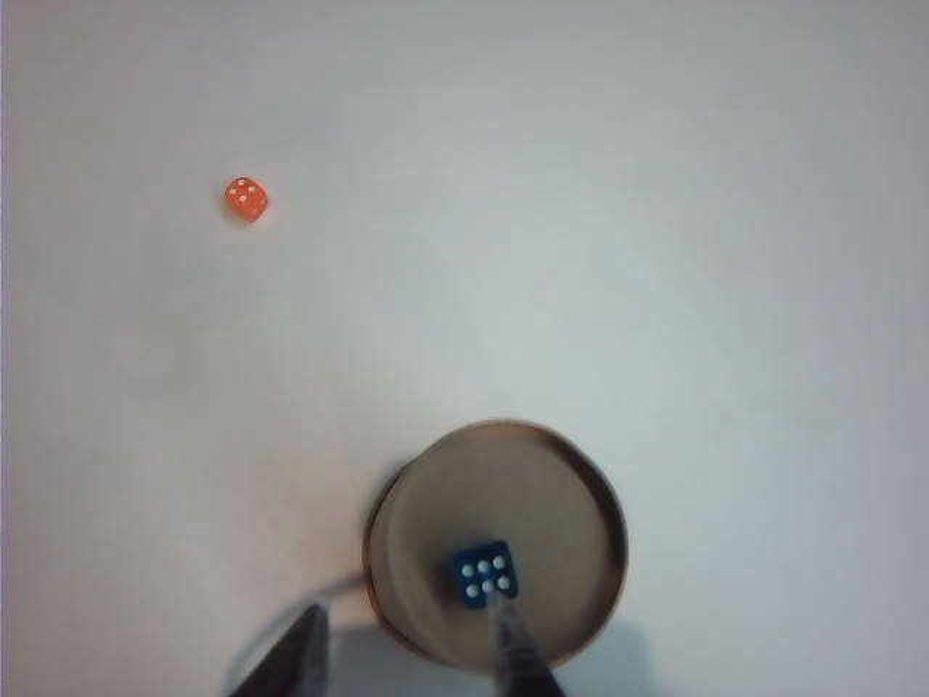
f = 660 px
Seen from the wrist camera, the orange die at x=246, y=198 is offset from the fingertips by 8.0 cm left.
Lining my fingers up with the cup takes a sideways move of 2.7 cm right.
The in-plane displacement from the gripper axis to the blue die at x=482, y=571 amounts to 1.0 cm right and 2.6 cm down.
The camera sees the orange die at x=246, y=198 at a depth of 24.9 cm.
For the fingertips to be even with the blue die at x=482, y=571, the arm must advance 2.8 cm.
